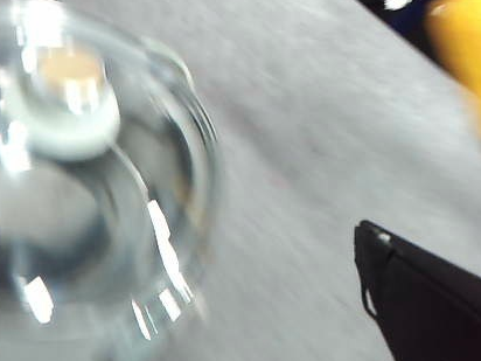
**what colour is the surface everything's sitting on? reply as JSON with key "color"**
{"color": "grey"}

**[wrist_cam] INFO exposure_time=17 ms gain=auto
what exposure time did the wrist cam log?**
The logged exposure time is 17 ms.

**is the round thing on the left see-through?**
Yes, it's clear.

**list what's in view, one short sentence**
There's a clear glass lid with a knob, a black object at the lower right, and something yellow in the top right corner, over a grey surface.

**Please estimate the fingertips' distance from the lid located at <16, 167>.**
11.1 inches in a straight line.

